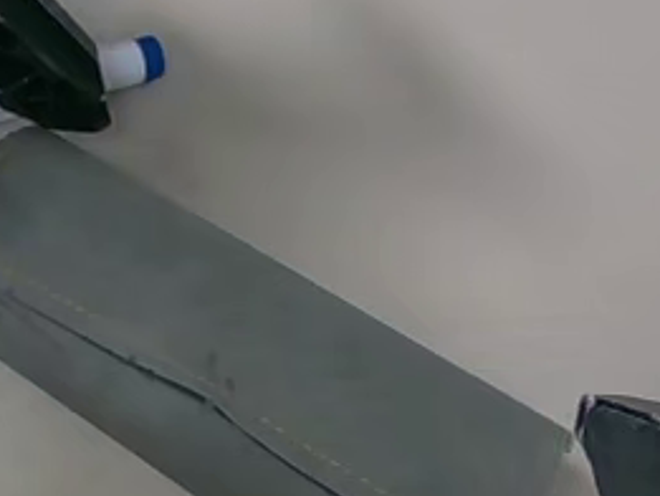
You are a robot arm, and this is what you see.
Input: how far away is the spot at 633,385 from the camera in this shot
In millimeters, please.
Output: About 262mm.
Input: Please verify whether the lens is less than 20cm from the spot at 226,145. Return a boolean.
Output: False
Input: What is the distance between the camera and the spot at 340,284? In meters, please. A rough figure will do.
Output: About 0.26m.
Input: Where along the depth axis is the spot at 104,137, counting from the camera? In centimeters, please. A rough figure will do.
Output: About 28cm.
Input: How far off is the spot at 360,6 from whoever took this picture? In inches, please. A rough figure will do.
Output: About 14in.
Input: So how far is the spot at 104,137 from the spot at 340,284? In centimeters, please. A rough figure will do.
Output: About 8cm.
